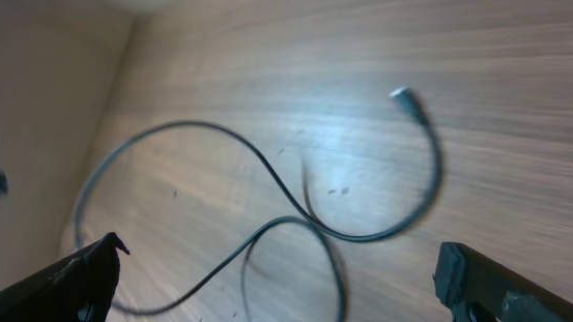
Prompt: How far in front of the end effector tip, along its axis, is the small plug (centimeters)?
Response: 24.4 cm

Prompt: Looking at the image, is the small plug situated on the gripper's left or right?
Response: right

